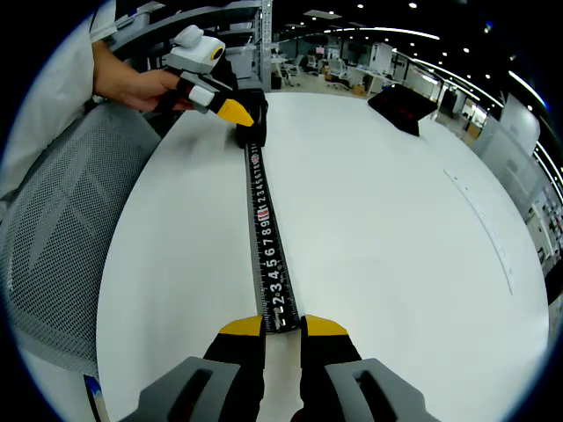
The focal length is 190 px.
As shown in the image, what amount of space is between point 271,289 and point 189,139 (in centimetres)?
32.5

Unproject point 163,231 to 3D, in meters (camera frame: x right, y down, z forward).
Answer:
(-0.133, 0.009, 0.174)

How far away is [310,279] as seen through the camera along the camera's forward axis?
150 mm

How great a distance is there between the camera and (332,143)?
283 mm

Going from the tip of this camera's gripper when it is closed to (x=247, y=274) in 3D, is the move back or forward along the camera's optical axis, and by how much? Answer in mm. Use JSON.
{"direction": "forward", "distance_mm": 26}

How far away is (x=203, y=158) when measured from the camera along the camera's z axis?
25.7 centimetres

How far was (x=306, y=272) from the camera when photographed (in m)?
0.154

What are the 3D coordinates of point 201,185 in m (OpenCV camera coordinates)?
(-0.105, -0.047, 0.218)

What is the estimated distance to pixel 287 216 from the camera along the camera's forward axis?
189mm

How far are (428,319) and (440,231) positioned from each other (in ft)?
0.394

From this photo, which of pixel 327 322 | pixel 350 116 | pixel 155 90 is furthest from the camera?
pixel 350 116

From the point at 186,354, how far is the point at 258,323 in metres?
0.081

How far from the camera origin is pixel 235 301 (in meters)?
0.136

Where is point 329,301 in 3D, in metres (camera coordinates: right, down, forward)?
(0.036, 0.063, 0.139)

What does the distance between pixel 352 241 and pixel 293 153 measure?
0.523 feet

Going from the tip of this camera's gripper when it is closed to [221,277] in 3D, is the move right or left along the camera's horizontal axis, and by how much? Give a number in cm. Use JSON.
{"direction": "left", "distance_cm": 5.8}

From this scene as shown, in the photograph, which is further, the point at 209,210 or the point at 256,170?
the point at 256,170

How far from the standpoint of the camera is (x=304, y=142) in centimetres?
28.2

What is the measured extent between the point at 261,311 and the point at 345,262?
84 millimetres

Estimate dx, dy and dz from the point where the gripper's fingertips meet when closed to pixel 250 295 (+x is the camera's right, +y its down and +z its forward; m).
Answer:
(-0.032, -0.003, 0.015)

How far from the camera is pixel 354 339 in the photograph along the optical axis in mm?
119

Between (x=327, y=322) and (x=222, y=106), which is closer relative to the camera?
(x=327, y=322)

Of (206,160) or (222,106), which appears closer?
(222,106)

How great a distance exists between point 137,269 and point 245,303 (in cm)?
12.2

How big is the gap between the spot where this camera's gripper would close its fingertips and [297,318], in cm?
1.5

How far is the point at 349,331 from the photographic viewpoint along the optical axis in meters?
0.123

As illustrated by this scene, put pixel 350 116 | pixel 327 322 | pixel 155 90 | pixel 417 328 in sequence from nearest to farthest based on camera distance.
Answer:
pixel 327 322
pixel 417 328
pixel 155 90
pixel 350 116
